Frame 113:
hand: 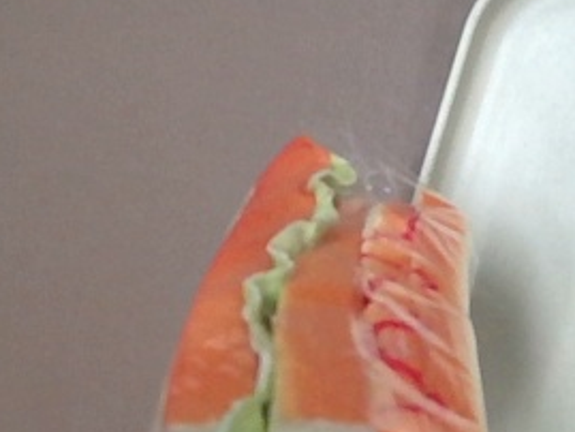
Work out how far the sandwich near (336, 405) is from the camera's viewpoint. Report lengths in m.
0.126 m, roughly.
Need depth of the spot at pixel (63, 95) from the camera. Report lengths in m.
Somewhere near 0.323 m.
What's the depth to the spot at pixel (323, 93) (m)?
Somewhere near 0.284 m.
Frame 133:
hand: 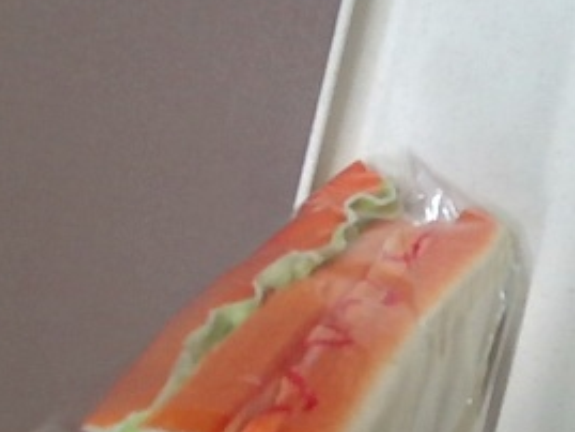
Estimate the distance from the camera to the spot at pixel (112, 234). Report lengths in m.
The depth is 0.249 m.
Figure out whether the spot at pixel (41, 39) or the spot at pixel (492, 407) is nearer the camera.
The spot at pixel (492, 407), I think.
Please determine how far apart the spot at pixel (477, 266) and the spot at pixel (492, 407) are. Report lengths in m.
I get 0.047 m.
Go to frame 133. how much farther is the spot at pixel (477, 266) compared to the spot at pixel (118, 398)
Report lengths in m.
Around 0.046 m, I think.
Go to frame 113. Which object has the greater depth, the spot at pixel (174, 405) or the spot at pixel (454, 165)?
the spot at pixel (454, 165)
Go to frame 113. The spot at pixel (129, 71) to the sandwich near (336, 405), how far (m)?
Somewhere around 0.214 m.
